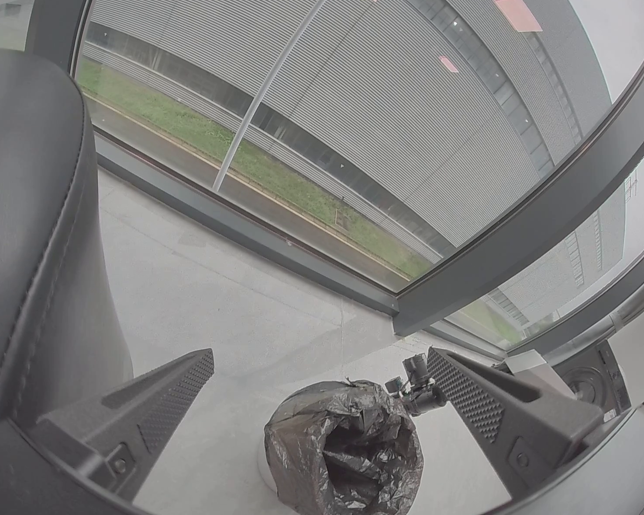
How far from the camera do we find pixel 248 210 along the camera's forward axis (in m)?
0.672

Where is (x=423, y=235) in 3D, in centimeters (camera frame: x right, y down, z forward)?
(33.7, -7.1, 71.8)

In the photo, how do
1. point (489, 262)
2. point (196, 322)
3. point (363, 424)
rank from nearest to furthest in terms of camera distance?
point (363, 424) → point (196, 322) → point (489, 262)

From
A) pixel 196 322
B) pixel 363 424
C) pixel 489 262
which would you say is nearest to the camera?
pixel 363 424

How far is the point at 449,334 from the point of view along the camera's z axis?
1.042m

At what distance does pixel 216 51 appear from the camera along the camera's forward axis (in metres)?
0.360

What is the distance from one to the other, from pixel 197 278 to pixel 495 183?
881 mm

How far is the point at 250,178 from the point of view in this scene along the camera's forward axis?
23.56 inches

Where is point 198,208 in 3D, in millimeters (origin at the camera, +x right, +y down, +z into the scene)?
(-347, -134, 577)

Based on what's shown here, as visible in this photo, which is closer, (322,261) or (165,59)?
(165,59)

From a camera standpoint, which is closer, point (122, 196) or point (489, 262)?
point (122, 196)

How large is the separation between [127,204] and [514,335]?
7.128 ft

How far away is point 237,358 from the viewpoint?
18.67 inches

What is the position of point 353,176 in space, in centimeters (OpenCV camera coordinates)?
(8.5, -21.8, 58.5)

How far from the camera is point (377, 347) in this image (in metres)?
0.761

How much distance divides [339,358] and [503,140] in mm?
776

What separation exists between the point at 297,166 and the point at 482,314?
47.01 inches

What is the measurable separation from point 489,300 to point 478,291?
0.472 m

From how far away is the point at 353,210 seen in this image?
0.663 metres

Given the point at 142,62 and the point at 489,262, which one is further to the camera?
the point at 489,262

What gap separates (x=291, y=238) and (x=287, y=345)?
33.6cm

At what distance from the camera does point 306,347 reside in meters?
0.602

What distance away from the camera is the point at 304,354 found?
58.6cm
